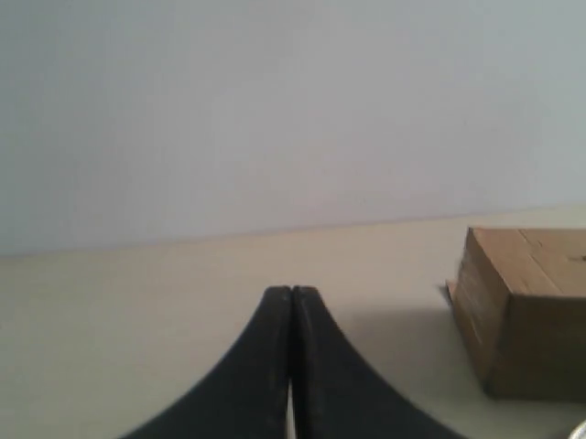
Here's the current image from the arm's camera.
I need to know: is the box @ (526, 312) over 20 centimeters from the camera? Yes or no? yes
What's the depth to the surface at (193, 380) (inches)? About 16.7 inches from the camera.
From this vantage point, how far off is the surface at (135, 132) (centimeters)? I'd say 64.5 centimeters.
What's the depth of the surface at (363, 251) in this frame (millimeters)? I'd say 656 millimeters.
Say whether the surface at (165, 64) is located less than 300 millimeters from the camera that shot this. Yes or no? no
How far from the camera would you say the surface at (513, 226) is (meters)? Roughly 0.721 meters.
